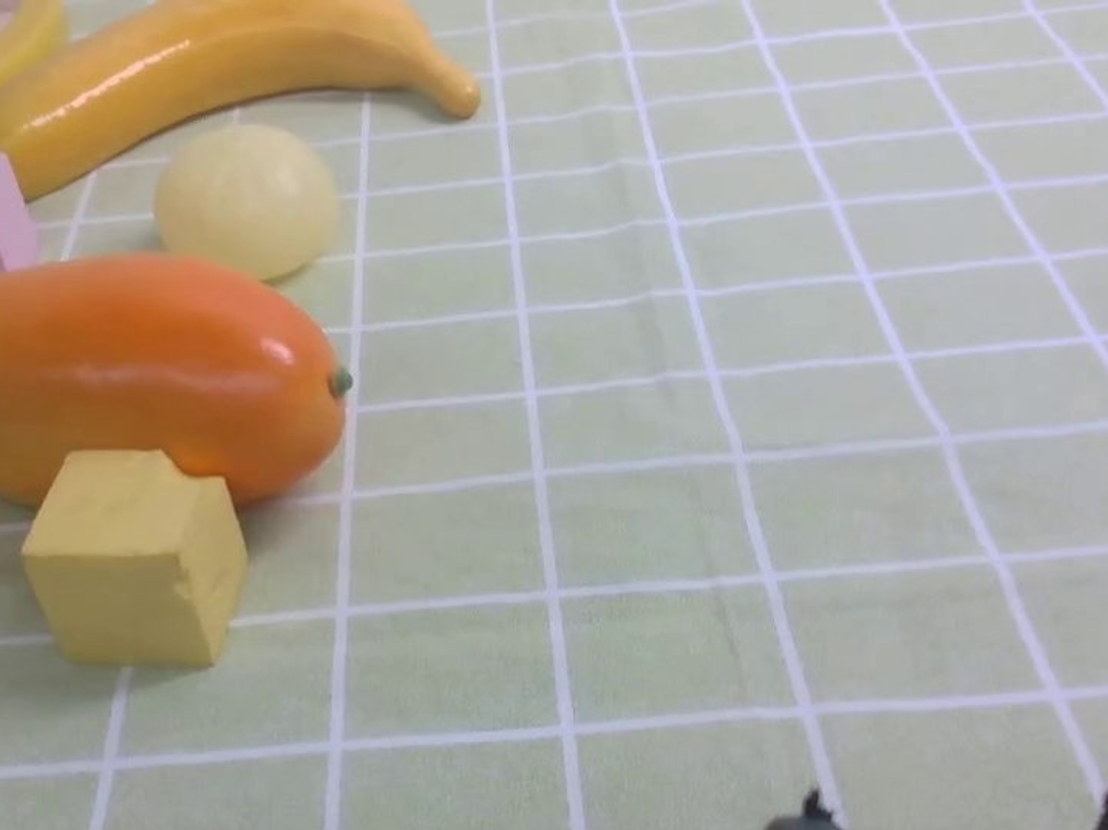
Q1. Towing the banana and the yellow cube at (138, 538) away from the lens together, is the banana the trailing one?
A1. no

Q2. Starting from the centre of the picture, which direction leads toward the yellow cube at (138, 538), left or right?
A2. left

